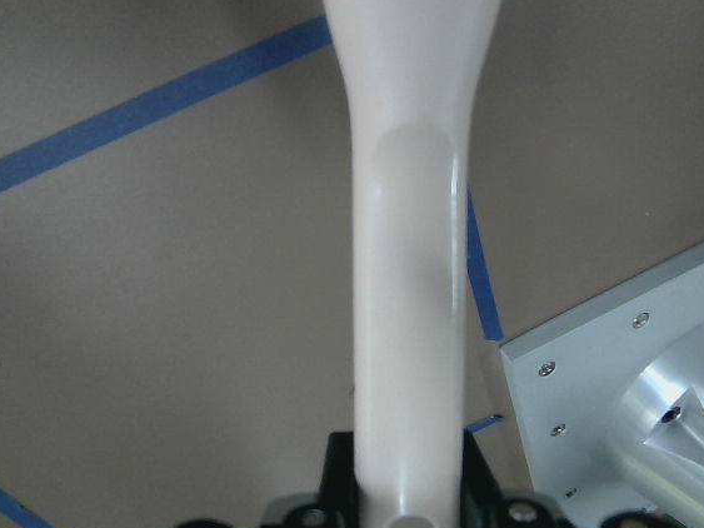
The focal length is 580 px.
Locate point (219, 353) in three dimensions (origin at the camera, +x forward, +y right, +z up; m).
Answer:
(0.257, -0.059, -0.039)

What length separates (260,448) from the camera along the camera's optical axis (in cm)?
30.0

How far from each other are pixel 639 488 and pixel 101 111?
357 millimetres

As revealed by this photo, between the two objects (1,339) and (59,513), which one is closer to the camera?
(1,339)

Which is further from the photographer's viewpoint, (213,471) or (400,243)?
(213,471)

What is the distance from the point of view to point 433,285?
4.85 inches

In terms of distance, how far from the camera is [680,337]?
0.344 metres

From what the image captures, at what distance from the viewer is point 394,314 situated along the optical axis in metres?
0.124

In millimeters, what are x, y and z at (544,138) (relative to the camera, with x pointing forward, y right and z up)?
(248, 83, 54)

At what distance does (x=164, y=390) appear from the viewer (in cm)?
26.0

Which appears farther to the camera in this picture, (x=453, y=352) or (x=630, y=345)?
(x=630, y=345)

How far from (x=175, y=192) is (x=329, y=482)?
125 millimetres

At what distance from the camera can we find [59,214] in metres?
0.203

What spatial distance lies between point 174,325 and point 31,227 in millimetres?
67

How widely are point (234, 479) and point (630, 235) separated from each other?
24.2 centimetres

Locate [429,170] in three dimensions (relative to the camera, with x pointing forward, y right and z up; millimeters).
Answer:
(120, 16, 19)

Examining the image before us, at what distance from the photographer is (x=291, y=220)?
23.2cm

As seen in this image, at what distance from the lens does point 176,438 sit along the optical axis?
27.7cm

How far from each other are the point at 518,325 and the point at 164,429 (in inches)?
7.31

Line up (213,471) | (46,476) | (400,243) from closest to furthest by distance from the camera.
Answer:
(400,243) → (46,476) → (213,471)

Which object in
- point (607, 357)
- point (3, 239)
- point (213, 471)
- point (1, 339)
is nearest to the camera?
point (3, 239)

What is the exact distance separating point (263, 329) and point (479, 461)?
0.457 feet

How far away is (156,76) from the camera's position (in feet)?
0.616
